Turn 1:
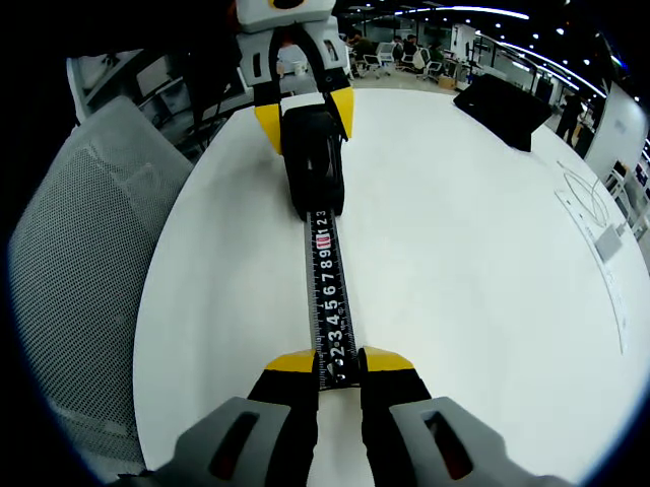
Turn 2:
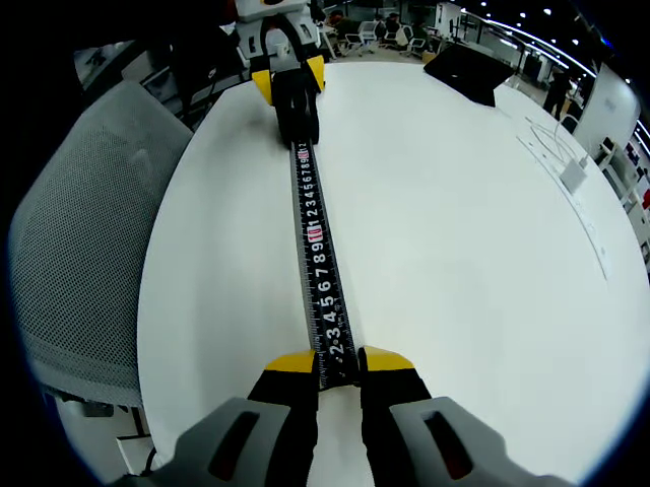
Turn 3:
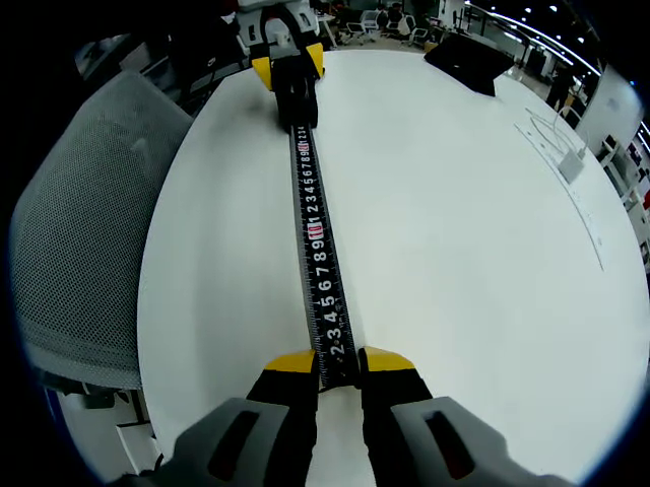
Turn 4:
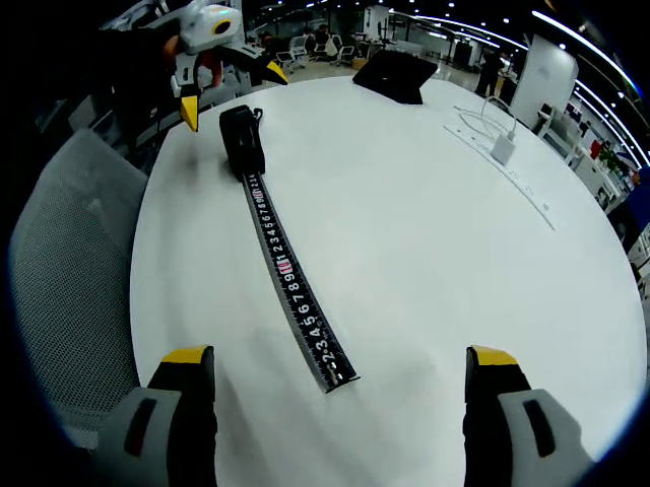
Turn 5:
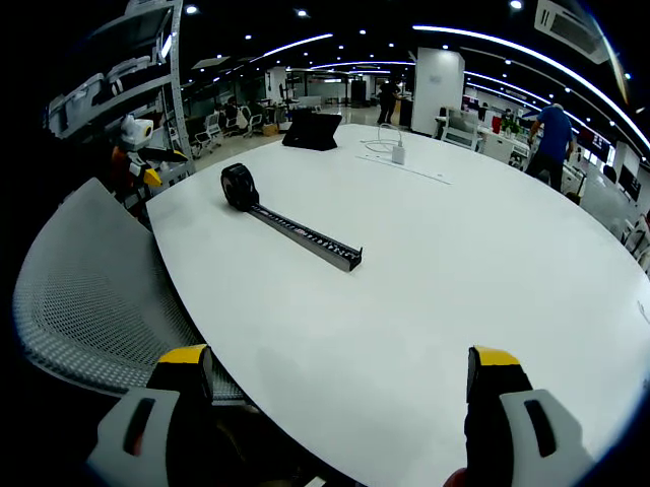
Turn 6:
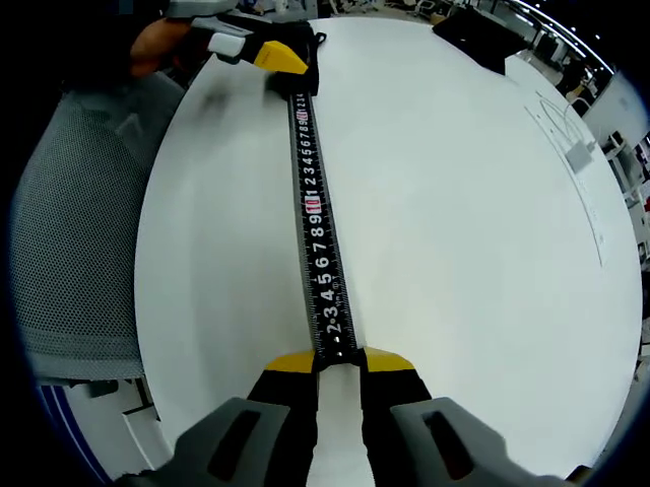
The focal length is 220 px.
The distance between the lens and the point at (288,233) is 0.15 meters.
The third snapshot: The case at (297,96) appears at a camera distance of 0.18 meters.
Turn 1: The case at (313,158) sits 0.15 meters from the camera.
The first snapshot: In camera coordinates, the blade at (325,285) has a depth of 0.14 meters.
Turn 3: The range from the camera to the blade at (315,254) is 0.15 meters.
